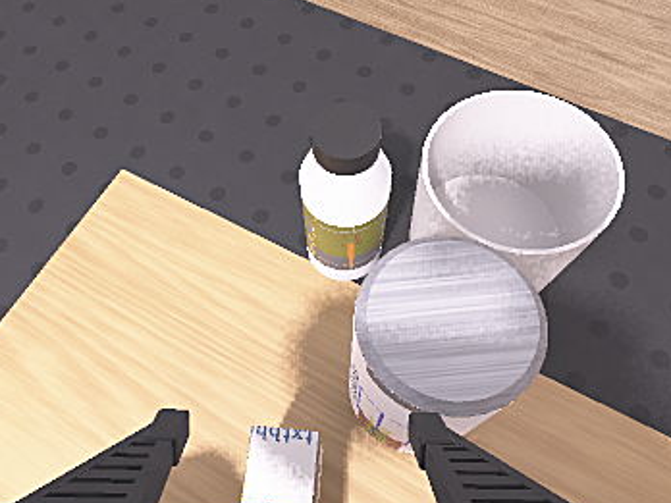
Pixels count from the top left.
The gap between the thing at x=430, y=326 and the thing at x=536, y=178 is 24 millimeters.
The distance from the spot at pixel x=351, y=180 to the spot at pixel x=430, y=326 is 83 millimeters.
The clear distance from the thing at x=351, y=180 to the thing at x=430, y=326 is 37 millimeters.
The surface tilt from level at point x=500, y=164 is 87°.
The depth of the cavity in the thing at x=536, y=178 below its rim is 71 millimeters.
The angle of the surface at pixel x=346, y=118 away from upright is 90°.
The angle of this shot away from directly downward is 25°.
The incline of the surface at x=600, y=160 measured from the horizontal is 89°.
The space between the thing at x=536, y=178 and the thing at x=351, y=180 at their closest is 15 millimeters.
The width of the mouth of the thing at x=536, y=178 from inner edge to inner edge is 89 millimeters.
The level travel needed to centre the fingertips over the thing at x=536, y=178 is 166 millimeters.
